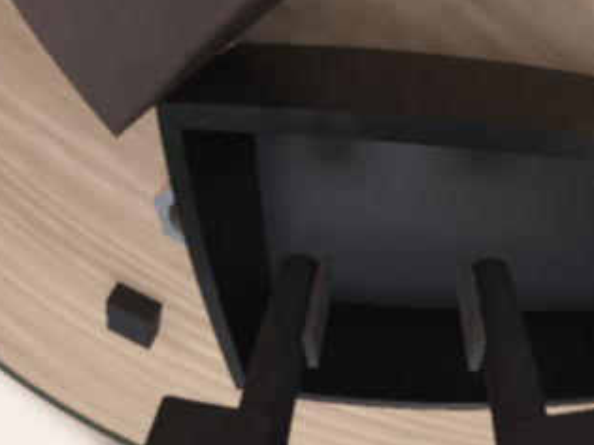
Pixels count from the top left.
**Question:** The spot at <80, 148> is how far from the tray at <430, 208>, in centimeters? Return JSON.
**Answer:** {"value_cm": 13.1}

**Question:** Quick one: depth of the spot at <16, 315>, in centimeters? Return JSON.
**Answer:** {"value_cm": 26.2}

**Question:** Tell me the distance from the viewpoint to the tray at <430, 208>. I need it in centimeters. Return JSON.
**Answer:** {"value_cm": 12.8}

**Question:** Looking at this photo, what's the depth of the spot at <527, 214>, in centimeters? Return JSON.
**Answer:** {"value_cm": 12.1}

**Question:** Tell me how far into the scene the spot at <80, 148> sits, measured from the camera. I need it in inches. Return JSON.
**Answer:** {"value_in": 5.9}

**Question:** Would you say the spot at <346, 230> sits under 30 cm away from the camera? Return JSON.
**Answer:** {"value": true}

